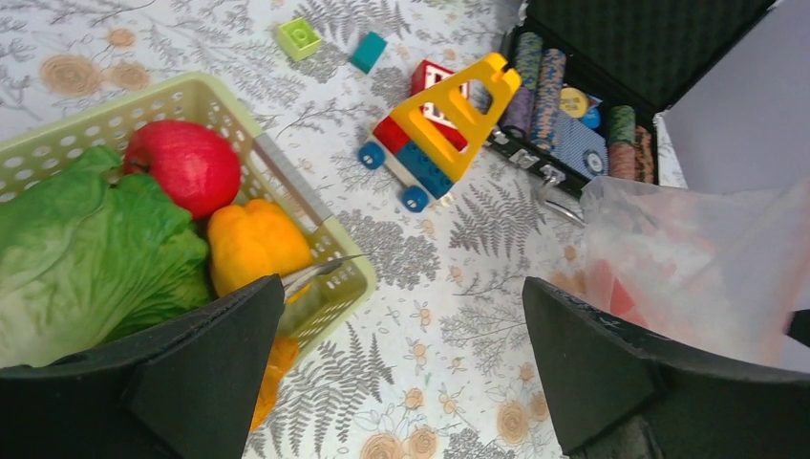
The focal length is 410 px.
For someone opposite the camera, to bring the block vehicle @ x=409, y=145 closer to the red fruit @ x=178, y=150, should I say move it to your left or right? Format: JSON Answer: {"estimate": "right"}
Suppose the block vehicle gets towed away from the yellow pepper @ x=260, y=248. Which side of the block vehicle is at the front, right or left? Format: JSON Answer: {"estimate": "right"}
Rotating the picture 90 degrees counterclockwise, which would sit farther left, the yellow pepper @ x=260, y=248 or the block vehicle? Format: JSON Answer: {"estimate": "the block vehicle"}
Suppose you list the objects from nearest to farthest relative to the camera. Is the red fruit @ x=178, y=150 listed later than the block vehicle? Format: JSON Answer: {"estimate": "no"}
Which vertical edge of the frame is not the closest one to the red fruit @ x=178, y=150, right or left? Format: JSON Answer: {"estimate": "right"}
